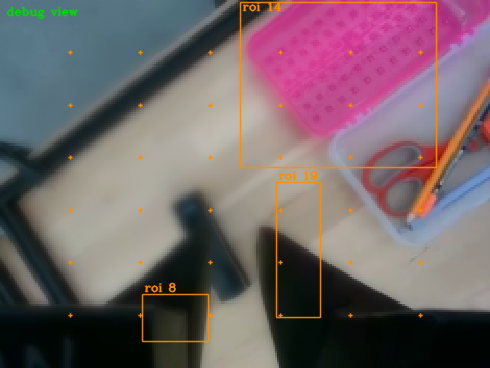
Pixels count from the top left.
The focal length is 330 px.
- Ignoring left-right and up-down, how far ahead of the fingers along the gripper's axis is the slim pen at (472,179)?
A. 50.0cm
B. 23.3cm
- B
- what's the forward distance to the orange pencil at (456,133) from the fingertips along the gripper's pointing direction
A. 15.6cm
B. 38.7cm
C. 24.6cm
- C
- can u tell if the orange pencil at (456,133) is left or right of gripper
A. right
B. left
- A
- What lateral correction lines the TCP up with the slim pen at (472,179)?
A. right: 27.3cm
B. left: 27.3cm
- A
